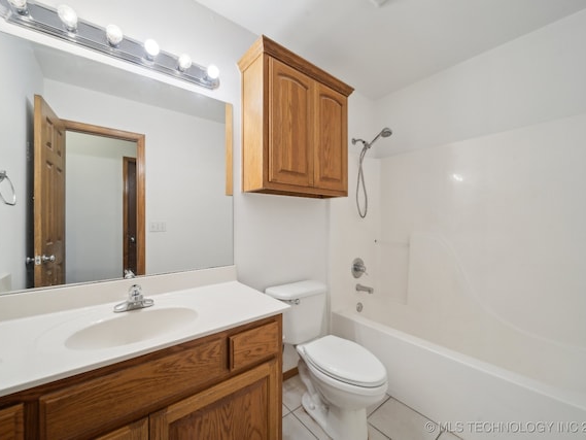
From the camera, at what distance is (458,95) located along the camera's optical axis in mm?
1996

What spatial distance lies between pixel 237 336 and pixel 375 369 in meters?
0.77

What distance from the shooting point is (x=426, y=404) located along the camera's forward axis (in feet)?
4.71

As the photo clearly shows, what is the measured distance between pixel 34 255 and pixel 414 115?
9.14 ft

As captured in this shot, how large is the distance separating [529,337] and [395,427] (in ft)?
3.39

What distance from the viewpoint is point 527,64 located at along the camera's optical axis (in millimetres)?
1703

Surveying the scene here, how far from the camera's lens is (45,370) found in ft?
1.81

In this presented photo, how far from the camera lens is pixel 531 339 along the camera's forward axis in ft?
5.11

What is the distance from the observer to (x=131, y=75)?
110cm

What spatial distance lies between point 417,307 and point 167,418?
1.96 metres

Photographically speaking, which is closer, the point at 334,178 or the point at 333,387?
the point at 333,387

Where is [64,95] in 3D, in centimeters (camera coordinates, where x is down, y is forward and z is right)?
(-53, 95, -98)

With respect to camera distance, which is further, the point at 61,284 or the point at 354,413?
the point at 354,413

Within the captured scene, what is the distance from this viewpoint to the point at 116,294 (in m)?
1.02

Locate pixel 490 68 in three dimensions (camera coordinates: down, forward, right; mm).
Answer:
(-1138, 1838, 1476)

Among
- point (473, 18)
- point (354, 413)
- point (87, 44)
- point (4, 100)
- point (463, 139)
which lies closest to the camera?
point (4, 100)

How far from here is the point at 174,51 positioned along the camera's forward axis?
124 centimetres

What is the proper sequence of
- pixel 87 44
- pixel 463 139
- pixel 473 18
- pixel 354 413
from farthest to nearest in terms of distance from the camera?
1. pixel 463 139
2. pixel 473 18
3. pixel 354 413
4. pixel 87 44

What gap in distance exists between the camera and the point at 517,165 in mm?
1666

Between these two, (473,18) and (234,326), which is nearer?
(234,326)

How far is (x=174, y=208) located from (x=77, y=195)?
0.40 meters

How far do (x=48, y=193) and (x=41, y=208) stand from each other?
68 millimetres

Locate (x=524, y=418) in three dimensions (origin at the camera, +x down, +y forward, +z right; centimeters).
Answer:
(92, 114, 106)
